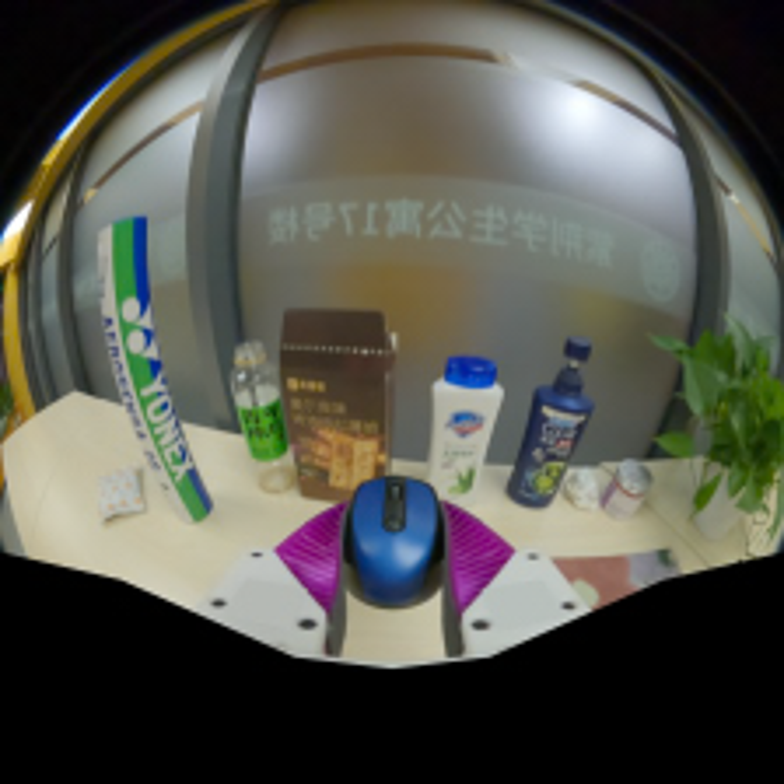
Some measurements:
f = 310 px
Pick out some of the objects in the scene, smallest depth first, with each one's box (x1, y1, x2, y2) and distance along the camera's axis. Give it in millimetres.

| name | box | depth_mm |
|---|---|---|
| brown cardboard box | [280, 308, 396, 500] | 304 |
| dark blue pump bottle | [508, 336, 595, 508] | 315 |
| white bottle with blue cap | [427, 357, 504, 508] | 315 |
| clear plastic bottle | [231, 340, 294, 494] | 341 |
| small white packet | [564, 469, 598, 511] | 377 |

